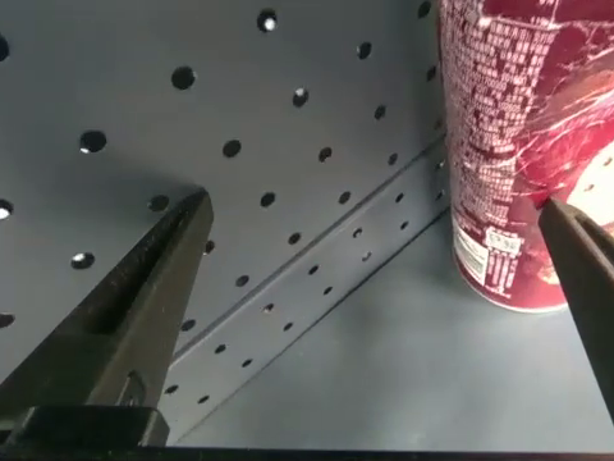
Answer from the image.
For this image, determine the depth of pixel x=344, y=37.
11.5cm.
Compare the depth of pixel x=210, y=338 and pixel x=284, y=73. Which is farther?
I think pixel x=210, y=338.
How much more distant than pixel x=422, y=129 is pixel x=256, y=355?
Pixel x=256, y=355 sits 2.7cm further back.
